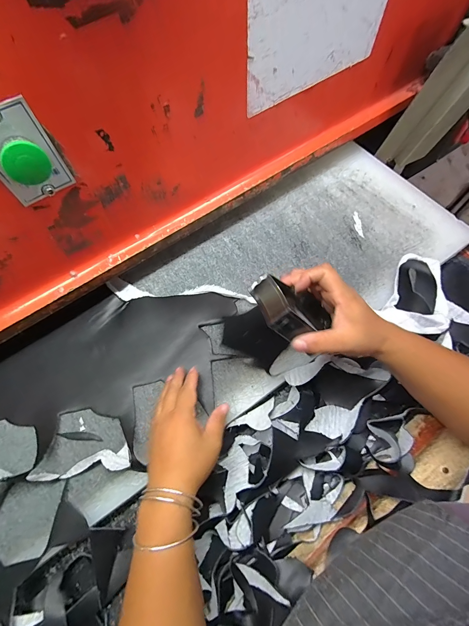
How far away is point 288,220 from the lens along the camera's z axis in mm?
547

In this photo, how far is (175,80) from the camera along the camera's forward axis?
315mm

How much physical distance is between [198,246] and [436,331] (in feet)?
1.310

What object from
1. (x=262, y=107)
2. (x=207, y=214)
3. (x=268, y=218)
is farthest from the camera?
(x=268, y=218)

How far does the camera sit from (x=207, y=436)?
13.24 inches

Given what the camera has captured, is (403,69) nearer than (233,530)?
No

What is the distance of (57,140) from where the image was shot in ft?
0.949

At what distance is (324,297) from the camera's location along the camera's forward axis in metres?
0.345

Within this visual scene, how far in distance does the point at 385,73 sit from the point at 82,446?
0.767 m

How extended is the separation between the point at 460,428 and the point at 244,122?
18.96 inches

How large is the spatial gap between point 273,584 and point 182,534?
13.5cm

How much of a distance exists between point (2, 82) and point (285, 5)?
0.304 meters

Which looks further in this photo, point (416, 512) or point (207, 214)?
point (207, 214)

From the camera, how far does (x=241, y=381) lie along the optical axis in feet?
1.412

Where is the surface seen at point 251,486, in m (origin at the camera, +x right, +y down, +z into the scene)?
(0.022, 0.222, 0.372)

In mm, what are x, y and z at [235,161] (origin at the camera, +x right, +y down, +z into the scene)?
(1, -238, 457)

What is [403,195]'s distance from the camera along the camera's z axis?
56.4 centimetres

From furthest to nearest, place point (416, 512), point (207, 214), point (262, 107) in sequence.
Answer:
point (207, 214) → point (262, 107) → point (416, 512)

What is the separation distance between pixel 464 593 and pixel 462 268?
512mm

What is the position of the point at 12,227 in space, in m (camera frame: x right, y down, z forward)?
(-0.249, -0.096, 0.327)

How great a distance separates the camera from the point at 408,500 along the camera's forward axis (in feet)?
1.104

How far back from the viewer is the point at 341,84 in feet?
1.544

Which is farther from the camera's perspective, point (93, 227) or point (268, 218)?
point (268, 218)
